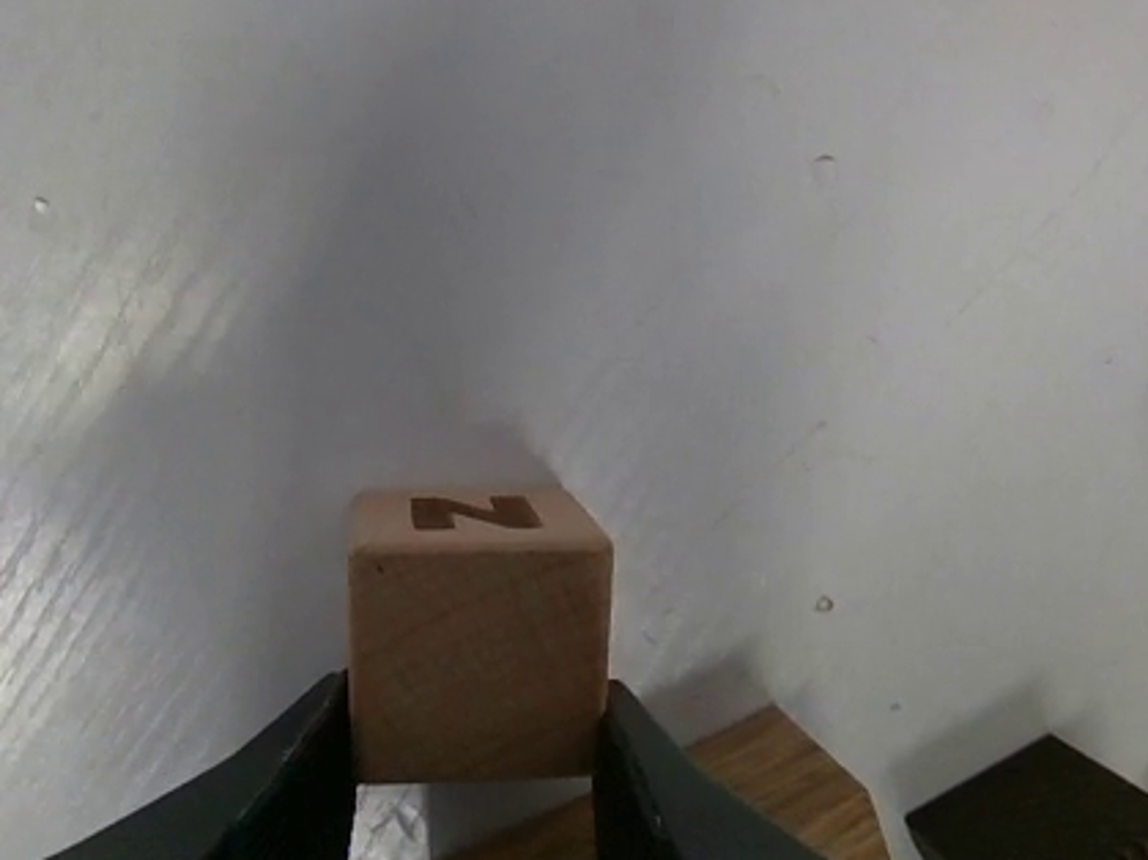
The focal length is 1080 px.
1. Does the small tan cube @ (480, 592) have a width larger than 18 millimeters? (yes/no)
Yes
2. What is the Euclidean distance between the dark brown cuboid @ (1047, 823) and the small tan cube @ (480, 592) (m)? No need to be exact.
Roughly 0.10 meters
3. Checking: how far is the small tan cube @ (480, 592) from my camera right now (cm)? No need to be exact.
Roughly 12 centimeters
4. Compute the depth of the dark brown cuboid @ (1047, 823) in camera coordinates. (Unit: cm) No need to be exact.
Roughly 16 centimeters
